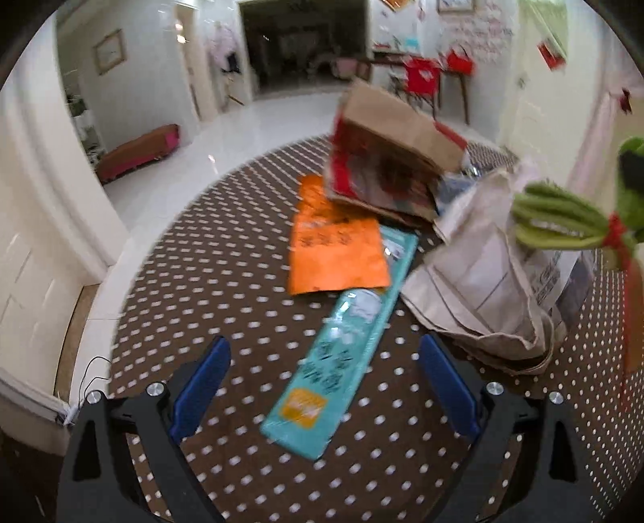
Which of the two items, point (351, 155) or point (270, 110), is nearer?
point (351, 155)

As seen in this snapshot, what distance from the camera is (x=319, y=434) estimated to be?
10.2 centimetres

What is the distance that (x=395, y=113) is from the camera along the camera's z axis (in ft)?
0.422

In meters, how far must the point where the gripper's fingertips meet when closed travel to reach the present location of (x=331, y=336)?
0.006

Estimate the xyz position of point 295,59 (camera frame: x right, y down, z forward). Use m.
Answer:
(-0.581, -4.265, 3.681)

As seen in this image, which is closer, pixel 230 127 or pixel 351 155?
pixel 351 155

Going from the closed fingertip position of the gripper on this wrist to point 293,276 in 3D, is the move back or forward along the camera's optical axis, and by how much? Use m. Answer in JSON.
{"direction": "forward", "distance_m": 0.029}

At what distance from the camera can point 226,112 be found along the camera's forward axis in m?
3.250

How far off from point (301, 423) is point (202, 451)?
0.061 metres

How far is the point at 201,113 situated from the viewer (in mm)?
3027

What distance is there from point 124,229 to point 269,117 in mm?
2283

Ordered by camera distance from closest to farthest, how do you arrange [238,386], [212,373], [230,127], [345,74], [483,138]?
1. [212,373]
2. [238,386]
3. [483,138]
4. [230,127]
5. [345,74]

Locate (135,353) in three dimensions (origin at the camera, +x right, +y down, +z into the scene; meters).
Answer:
(-0.139, 0.062, 0.136)

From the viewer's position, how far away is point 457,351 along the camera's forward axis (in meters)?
0.119

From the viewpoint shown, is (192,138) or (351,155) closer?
(351,155)

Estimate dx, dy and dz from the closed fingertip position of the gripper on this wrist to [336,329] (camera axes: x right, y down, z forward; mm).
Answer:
(7, -1, 5)

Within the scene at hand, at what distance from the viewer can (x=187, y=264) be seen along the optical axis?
0.183m

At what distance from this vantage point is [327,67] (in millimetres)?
3961

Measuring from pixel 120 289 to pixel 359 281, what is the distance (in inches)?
60.66

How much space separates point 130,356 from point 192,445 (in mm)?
86

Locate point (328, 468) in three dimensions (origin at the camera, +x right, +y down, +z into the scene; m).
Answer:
(0.002, 0.095, 0.090)

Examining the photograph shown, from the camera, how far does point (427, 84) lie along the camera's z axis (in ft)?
6.472

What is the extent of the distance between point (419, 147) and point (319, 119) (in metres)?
2.874

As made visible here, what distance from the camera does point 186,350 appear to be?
0.450ft

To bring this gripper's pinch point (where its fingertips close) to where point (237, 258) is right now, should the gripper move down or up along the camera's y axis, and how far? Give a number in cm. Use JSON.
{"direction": "up", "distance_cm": 4.3}

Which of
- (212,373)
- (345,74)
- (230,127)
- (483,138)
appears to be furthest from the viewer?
(345,74)

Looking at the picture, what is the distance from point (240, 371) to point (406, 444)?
9.7cm
